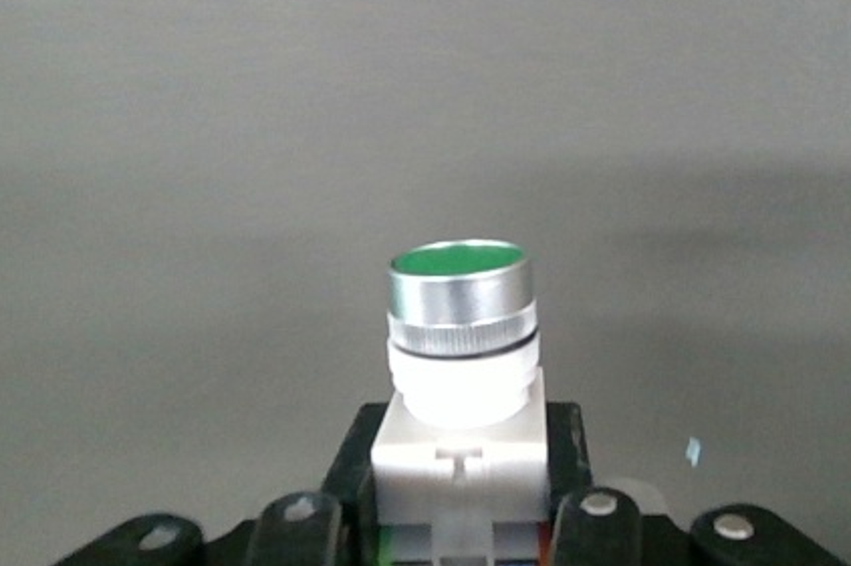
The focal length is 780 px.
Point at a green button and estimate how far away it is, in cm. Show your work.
Position in the image: (462, 258)
Endpoints: (392, 263), (522, 253)
Apparent span = √((522 − 392)² + (263 − 253)²) = 130 px
Real span ≈ 2.6 cm
Distance = focal length × real span ÷ apparent span = 780 × 2.6 ÷ 130 = 15.6 cm
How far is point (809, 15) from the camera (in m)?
0.25
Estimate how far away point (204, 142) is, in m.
0.25
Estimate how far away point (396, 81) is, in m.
0.25
